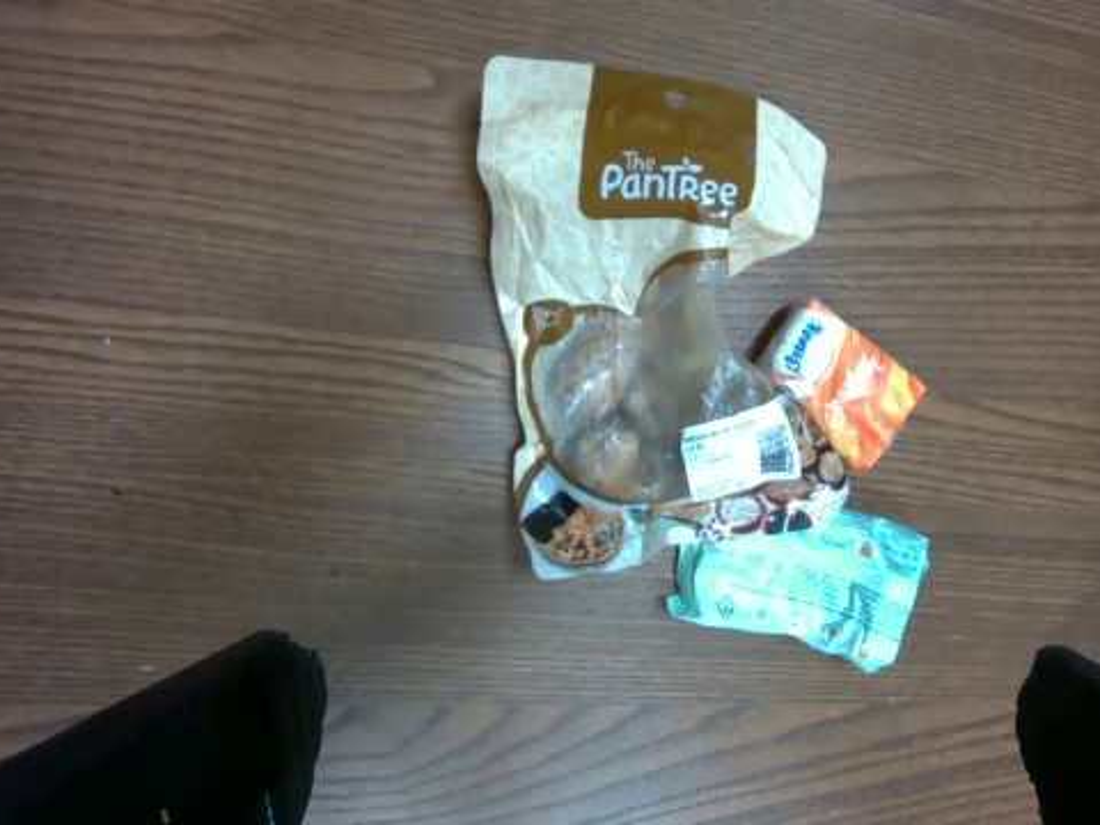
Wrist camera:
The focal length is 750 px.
(1) Width across the white barcode label near (739, 450), please.
[A] 1.6 cm
[B] 3.1 cm
Solution: [B] 3.1 cm
(2) What does the white barcode label near (739, 450) measure lengthwise?
[A] 4.6 cm
[B] 2.5 cm
[C] 8.5 cm
Solution: [A] 4.6 cm
